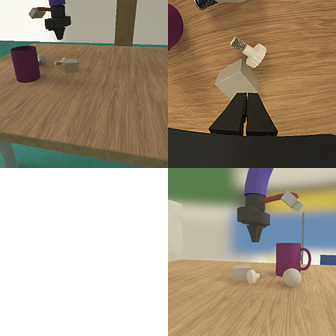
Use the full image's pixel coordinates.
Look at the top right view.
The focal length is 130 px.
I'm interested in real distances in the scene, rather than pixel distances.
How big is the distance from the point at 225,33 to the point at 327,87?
24.1 cm

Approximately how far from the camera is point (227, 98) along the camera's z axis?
29.8cm

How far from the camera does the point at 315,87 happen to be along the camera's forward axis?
0.885 feet

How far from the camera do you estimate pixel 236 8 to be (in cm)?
17.4

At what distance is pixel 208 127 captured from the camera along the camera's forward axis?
389 mm

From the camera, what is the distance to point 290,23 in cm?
18.6

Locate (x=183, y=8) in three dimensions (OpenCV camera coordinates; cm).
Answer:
(-10.7, -12.1, 16.8)

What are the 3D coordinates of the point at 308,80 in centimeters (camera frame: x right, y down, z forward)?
(11.7, -0.8, 25.9)

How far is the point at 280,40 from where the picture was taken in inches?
8.14

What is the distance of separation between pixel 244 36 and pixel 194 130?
0.362m

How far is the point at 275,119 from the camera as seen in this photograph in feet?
1.143

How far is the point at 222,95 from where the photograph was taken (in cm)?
29.2

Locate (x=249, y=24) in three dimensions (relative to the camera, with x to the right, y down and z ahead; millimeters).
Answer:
(-3, -90, 191)

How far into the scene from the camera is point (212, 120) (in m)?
0.360
